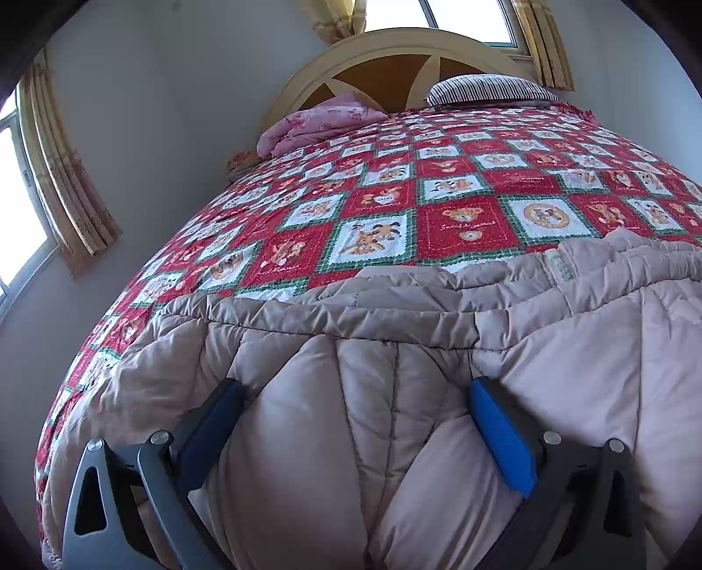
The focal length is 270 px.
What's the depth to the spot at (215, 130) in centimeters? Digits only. 142.0
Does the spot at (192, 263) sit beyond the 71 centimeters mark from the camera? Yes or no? no
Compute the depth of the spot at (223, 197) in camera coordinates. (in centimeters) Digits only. 76.1
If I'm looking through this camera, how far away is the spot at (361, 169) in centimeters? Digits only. 45.2
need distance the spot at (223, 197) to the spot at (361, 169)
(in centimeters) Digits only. 54.5
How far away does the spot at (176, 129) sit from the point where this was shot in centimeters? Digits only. 130.8
